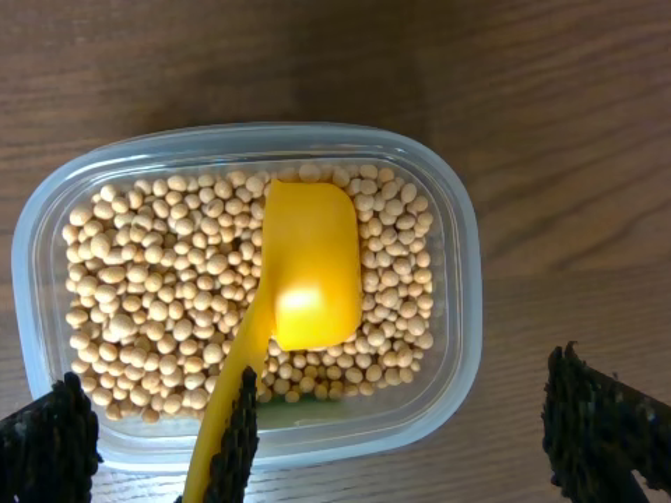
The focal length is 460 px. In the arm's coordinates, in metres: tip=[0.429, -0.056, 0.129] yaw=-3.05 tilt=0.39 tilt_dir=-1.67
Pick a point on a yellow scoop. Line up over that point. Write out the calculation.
Yellow scoop: pixel (305, 306)
Where the gripper would land: (293, 342)
Offset right in the image: about 0.004 m
Offset up in the image: about 0.014 m
Image right, in the arm's axes = (cos(yaw), sin(yaw)) = (cos(-3.05), sin(-3.05)) = (-0.996, -0.091)
Image up, in the arm's axes = (-sin(yaw), cos(yaw)) = (0.091, -0.996)
Move = offset right * image right + offset up * image up = 0.004 * (-0.996, -0.091) + 0.014 * (0.091, -0.996) = (-0.003, -0.014) m
Goal = tip + move = (0.429, -0.056) + (-0.003, -0.014) = (0.426, -0.070) m
Length of the move = sqrt((-0.003)^2 + (-0.014)^2) = 0.014 m
Lined up already (within 0.02 m)? 0.014 < 0.02, so yes
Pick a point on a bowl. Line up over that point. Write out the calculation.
Bowl: pixel (315, 432)
Where the gripper would land: (293, 342)
Offset right in the image: about 0.009 m
Offset up in the image: about -0.035 m
Image right, in the arm's axes = (cos(yaw), sin(yaw)) = (cos(-3.05), sin(-3.05)) = (-0.996, -0.091)
Image up, in the arm's axes = (-sin(yaw), cos(yaw)) = (0.091, -0.996)
Move = offset right * image right + offset up * image up = 0.009 * (-0.996, -0.091) + (-0.035) * (0.091, -0.996) = (-0.012, 0.034) m
Goal = tip + move = (0.429, -0.056) + (-0.012, 0.034) = (0.417, -0.022) m
Length of the move = sqrt((-0.012)^2 + 0.034^2) = 0.036 m
Lined up already (within 0.02 m)? 0.036 >= 0.02, so no
